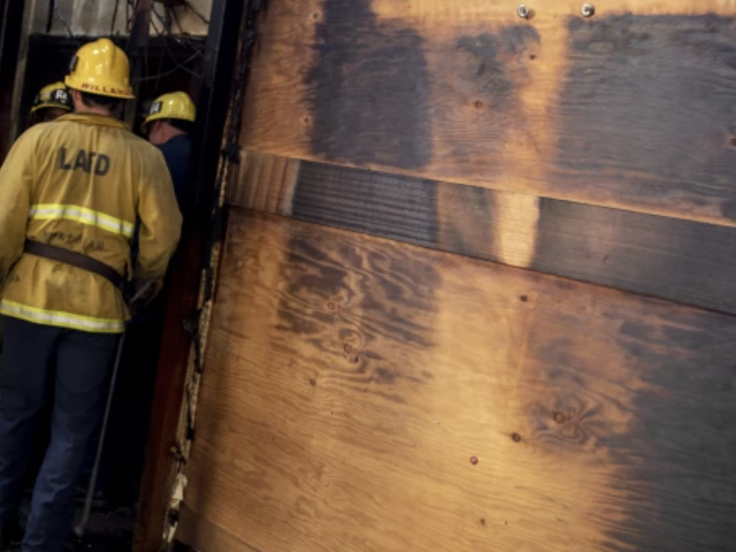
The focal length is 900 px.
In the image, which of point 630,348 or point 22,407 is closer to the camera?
point 630,348

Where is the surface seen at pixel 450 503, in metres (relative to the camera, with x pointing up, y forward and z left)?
(-0.75, 3.01, -0.26)

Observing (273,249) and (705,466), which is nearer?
(705,466)

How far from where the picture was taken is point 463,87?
3.08 metres

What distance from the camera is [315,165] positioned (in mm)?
3480

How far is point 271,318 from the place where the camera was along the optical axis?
3612 mm

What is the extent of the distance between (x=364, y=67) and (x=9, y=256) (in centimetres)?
171

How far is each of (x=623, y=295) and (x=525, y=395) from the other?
43cm

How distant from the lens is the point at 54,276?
12.2ft

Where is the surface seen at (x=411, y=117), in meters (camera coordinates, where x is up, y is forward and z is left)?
(0.56, 3.22, -0.15)

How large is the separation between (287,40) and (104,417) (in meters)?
1.91

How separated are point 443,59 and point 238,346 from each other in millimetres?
1434

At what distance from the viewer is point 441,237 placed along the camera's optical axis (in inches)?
121

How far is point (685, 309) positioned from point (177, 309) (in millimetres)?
2149

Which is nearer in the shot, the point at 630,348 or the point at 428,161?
the point at 630,348

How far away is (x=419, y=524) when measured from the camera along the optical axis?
3085mm

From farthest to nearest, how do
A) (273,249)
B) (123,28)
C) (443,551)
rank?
(123,28), (273,249), (443,551)

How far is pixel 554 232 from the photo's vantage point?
9.22 feet

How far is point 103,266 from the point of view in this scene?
12.4 ft

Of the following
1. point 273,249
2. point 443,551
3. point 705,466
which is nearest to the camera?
point 705,466

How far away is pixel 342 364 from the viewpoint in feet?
11.0

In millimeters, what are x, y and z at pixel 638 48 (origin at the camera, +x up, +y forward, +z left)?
(657, 2712, -772)

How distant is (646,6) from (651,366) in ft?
3.39
